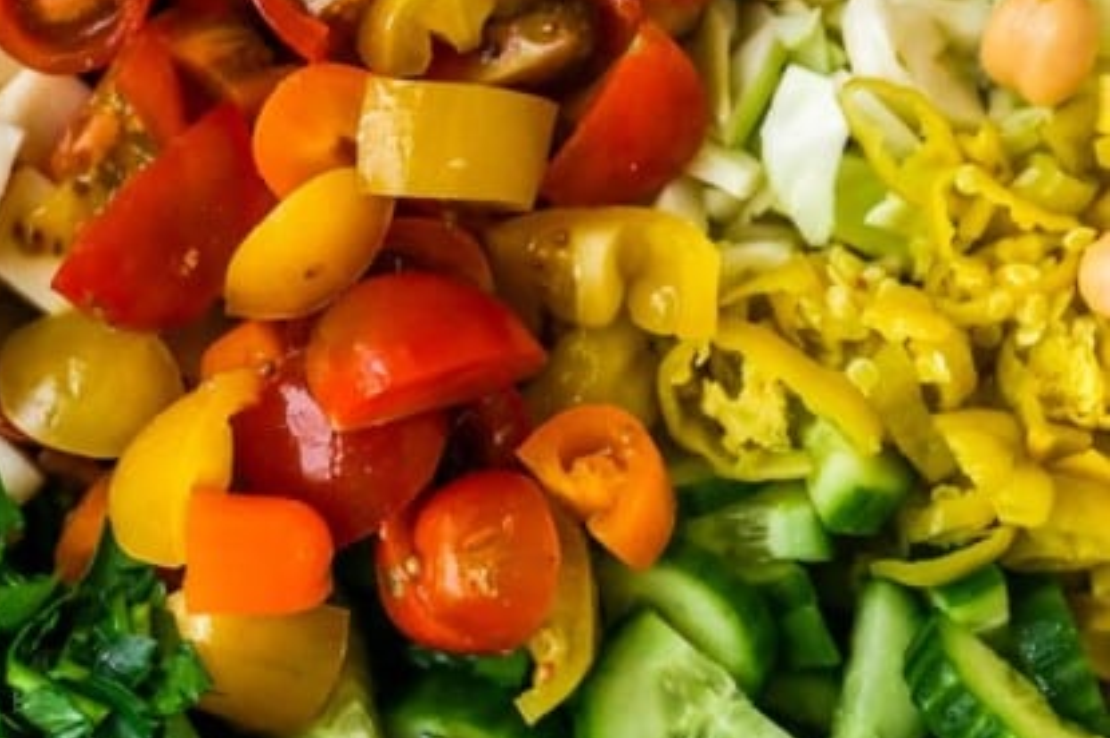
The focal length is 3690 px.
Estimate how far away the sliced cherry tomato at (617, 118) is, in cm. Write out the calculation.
Edge pixels: (674, 39), (561, 209)
Physical span: about 2.4 cm
Apparent span = sqrt((674 - 561)^2 + (209 - 39)^2) = 204 px
Distance from the camera = focal length * physical span / apparent span = 3690 * 2.4 / 204 = 43.4 cm
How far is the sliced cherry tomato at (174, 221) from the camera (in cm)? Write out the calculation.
Edge pixels: (246, 122), (78, 311)
Physical span: about 2.9 cm
Apparent span = sqrt((246 - 78)^2 + (311 - 122)^2) = 253 px
Distance from the camera = focal length * physical span / apparent span = 3690 * 2.9 / 253 = 42.3 cm
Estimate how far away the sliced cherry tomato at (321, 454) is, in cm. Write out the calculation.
Edge pixels: (239, 416), (423, 494)
Physical span: about 2.3 cm
Apparent span = sqrt((423 - 239)^2 + (494 - 416)^2) = 200 px
Distance from the camera = focal length * physical span / apparent span = 3690 * 2.3 / 200 = 42.4 cm
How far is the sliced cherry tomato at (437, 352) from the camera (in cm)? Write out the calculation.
Edge pixels: (304, 378), (521, 321)
Physical span: about 2.5 cm
Apparent span = sqrt((521 - 304)^2 + (378 - 321)^2) = 224 px
Distance from the camera = focal length * physical span / apparent span = 3690 * 2.5 / 224 = 41.2 cm
